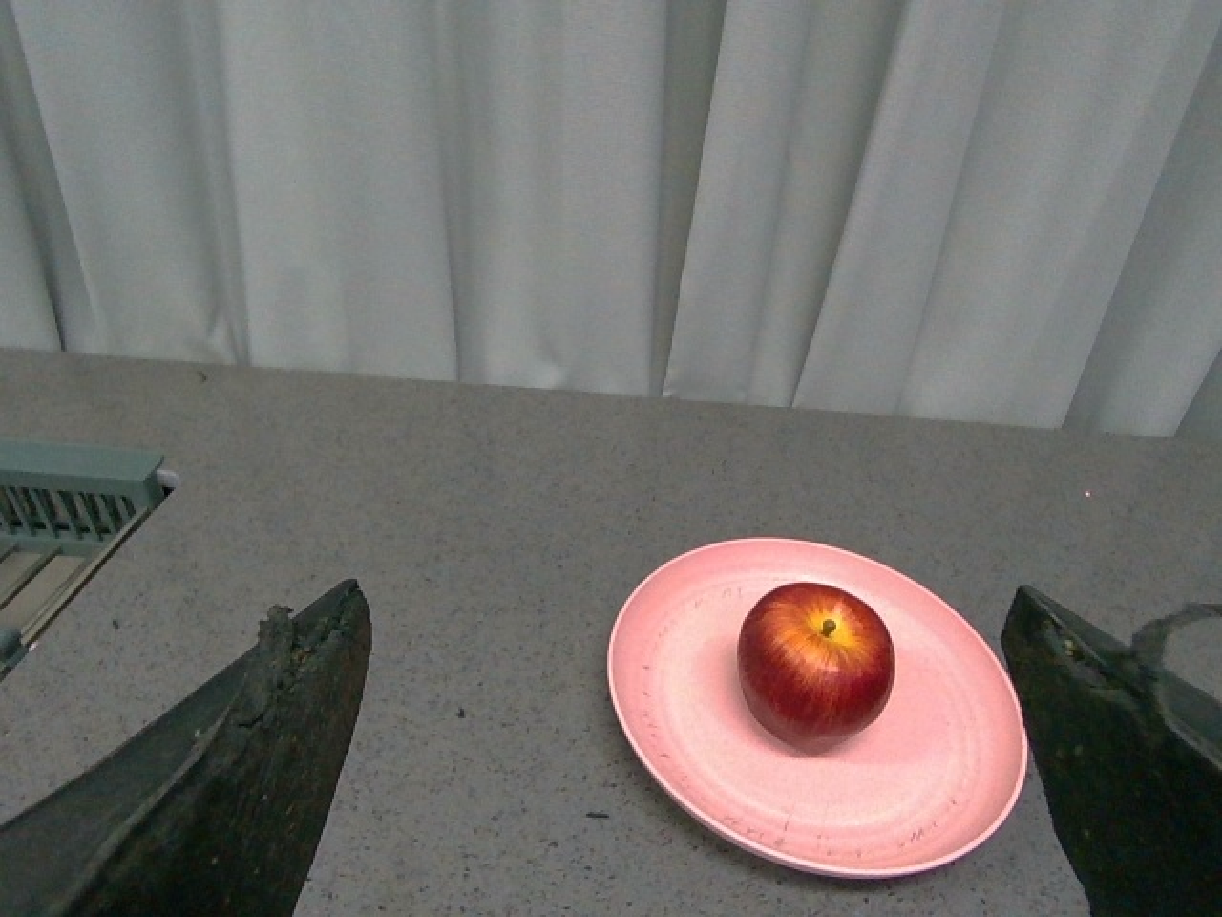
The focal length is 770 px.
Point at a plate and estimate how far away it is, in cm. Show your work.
Position in the image: (669, 690)
Edge pixels: (620, 610), (1013, 806)
Size in pixels = √((1013 - 620)² + (806 - 610)²) = 439 px
Physical size ≈ 22.1 cm
Distance = focal length × physical size / size in pixels = 770 × 22.1 / 439 = 38.8 cm
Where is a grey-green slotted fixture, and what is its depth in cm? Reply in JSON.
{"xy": [67, 505], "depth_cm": 58.2}
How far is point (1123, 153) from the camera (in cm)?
59.6
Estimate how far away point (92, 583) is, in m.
0.487
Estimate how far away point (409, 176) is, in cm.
63.3
